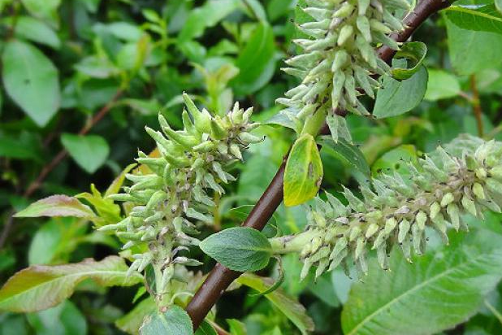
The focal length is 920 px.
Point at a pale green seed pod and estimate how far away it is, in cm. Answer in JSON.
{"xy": [353, 4], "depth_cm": 18.7}
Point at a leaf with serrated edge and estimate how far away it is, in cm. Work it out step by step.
Pixel: (57, 208)
Endpoints: (14, 215), (92, 210)
Span in pixels = √((92 - 14)² + (215 - 210)²) = 78 px
Real span ≈ 2.0 cm
Distance = focal length × real span / span in pixels = 920 × 2.0 / 78 = 23.6 cm
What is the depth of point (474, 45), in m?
0.275
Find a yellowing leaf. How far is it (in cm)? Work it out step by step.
Pixel: (302, 171)
Endpoints: (296, 204), (309, 134)
Span in pixels = √((309 - 296)² + (204 - 134)²) = 71 px
Real span ≈ 1.5 cm
Distance = focal length × real span / span in pixels = 920 × 1.5 / 71 = 19.4 cm
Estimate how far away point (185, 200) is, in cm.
20.4
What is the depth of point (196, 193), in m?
0.202
